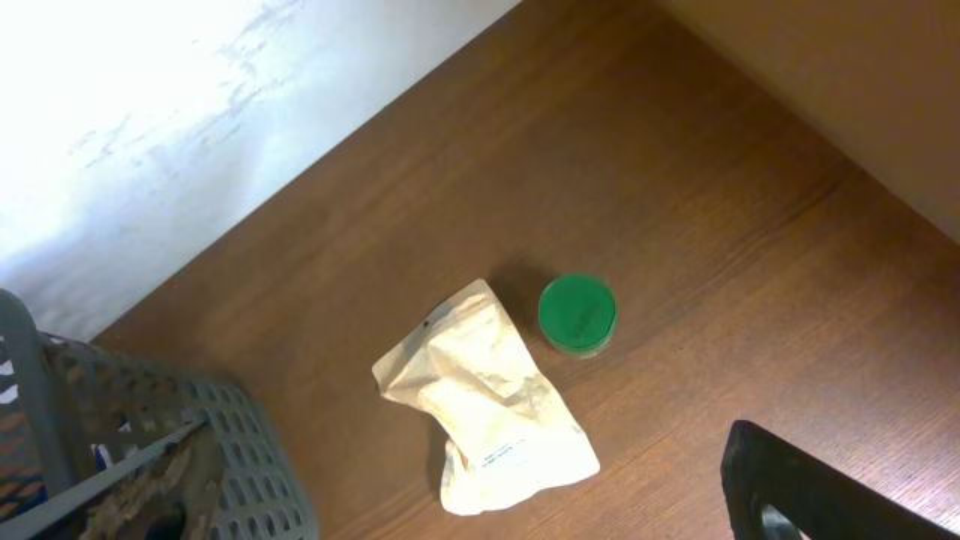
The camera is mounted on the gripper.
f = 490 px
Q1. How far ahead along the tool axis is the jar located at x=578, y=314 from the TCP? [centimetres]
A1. Roughly 28.9 cm

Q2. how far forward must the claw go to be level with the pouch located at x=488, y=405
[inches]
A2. Roughly 11.2 in

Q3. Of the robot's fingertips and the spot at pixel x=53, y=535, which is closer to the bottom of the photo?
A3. The spot at pixel x=53, y=535

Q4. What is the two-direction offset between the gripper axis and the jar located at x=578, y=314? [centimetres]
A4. 8.5 cm right, 13.6 cm down

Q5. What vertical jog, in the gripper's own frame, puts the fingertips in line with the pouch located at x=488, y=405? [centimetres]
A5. 23.0 cm down

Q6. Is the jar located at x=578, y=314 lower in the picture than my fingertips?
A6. No

